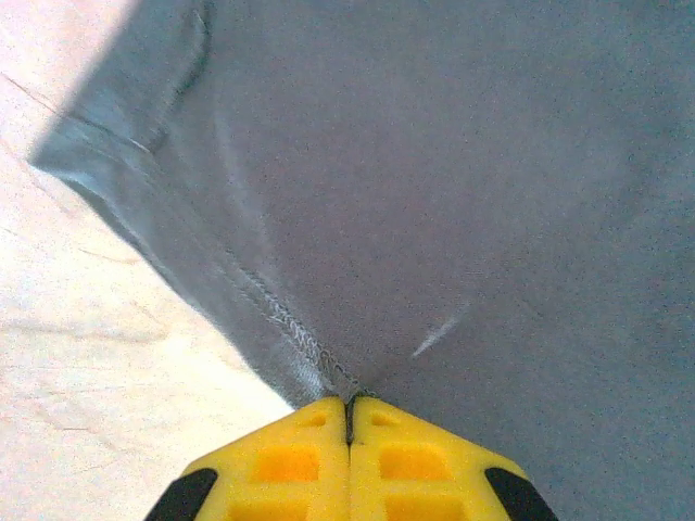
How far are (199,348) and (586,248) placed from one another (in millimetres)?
125

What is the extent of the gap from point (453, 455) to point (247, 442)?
1.34 inches

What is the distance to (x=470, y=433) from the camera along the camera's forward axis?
13.2 centimetres

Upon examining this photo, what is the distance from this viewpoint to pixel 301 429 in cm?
7.6

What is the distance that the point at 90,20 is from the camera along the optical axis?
138 millimetres

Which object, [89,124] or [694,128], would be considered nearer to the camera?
[694,128]

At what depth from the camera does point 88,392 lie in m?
0.15

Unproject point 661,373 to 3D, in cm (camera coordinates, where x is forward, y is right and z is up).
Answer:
(12.2, 9.2, -3.2)

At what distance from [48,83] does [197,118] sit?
54 mm

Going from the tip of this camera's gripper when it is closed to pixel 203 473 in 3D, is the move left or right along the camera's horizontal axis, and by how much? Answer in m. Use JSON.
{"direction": "left", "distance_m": 0.022}

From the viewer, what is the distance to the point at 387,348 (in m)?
0.13

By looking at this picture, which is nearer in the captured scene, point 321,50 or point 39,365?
point 321,50

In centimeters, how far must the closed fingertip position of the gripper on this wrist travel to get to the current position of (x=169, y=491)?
4.3

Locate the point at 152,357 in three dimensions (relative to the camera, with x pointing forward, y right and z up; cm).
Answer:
(14.4, -6.4, -3.2)

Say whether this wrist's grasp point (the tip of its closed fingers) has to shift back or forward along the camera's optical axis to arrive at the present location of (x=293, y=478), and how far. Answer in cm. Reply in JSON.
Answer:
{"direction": "back", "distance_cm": 2.0}

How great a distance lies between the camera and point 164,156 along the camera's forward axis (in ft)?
0.46

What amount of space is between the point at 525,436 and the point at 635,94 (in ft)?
0.34

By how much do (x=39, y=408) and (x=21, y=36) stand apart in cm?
12.8

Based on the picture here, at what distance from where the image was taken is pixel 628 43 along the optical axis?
0.12 meters

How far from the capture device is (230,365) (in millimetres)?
140

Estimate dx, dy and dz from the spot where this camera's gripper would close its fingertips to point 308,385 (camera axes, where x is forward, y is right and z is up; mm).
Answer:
(42, -12, -4)

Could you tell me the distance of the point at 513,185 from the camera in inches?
4.92

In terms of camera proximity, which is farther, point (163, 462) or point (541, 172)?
point (163, 462)

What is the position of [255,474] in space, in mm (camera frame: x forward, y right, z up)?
(67, -14, -34)

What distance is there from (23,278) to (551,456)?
184 millimetres
